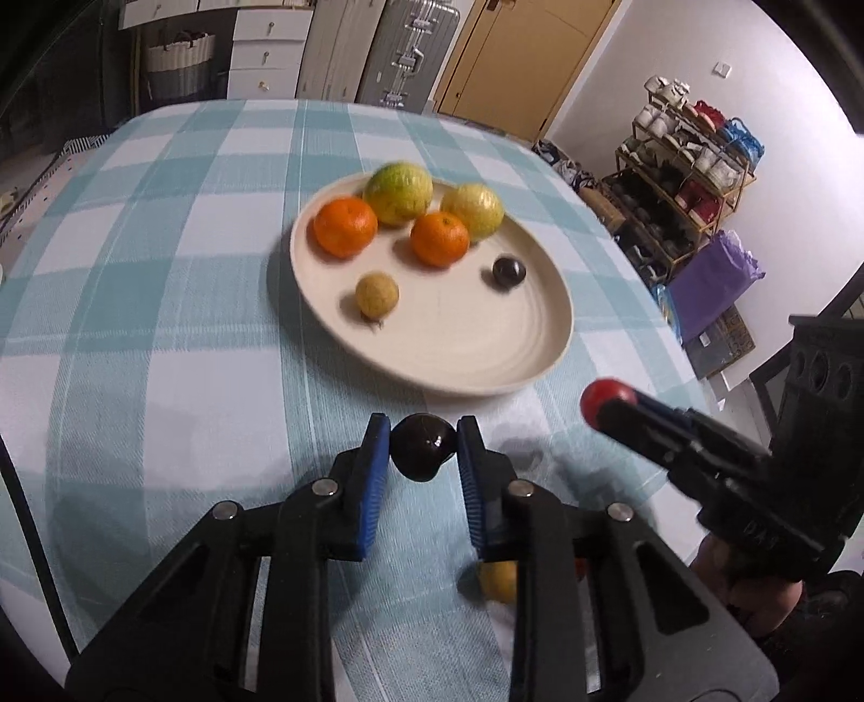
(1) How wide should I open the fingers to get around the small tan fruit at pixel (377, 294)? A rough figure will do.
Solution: 0.03 m
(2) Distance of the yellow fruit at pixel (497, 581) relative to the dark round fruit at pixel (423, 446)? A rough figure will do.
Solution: 0.08 m
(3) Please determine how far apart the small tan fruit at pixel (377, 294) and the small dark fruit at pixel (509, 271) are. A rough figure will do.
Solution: 0.12 m
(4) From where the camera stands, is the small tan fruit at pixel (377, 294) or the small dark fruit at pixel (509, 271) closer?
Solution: The small tan fruit
